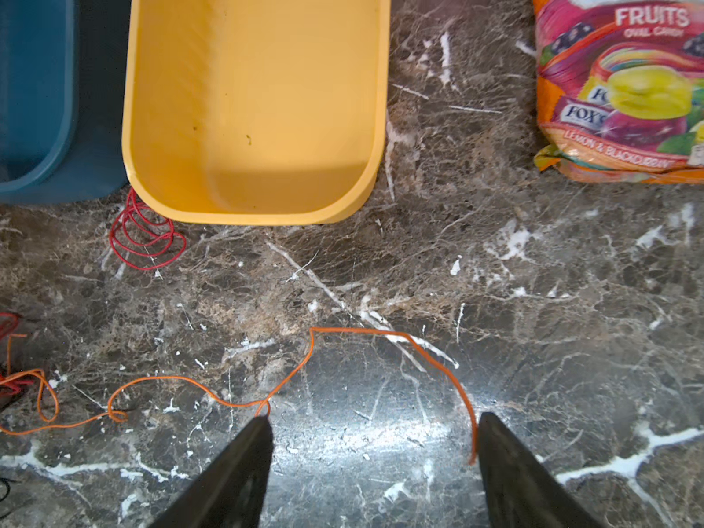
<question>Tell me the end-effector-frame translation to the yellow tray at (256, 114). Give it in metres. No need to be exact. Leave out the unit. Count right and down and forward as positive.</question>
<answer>(-0.09, -0.08, 0.20)</answer>
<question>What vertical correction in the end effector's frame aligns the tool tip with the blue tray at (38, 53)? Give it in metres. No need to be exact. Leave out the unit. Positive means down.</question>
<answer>-0.12</answer>
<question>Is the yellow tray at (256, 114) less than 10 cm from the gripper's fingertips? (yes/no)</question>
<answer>no</answer>
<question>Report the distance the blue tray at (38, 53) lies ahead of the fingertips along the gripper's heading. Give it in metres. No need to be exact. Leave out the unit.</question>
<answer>0.26</answer>
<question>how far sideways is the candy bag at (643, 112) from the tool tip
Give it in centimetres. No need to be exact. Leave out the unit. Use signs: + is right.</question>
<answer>17</answer>
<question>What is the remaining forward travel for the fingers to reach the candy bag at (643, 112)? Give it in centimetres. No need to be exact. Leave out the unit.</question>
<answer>14</answer>
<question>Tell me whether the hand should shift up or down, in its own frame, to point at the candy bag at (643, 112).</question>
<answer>up</answer>
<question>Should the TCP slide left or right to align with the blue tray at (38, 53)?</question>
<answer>left</answer>
